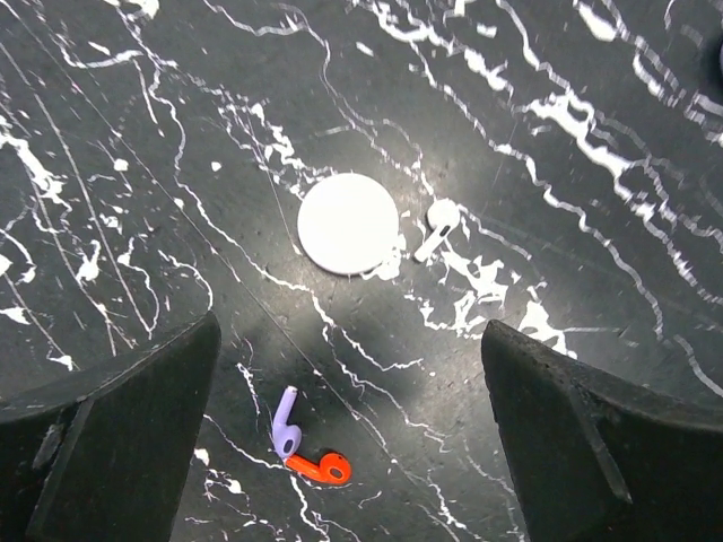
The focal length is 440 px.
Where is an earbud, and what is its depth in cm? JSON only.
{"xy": [285, 435], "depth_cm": 20.9}
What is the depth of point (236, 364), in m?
0.22
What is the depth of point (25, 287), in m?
0.22
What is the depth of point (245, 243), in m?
0.23
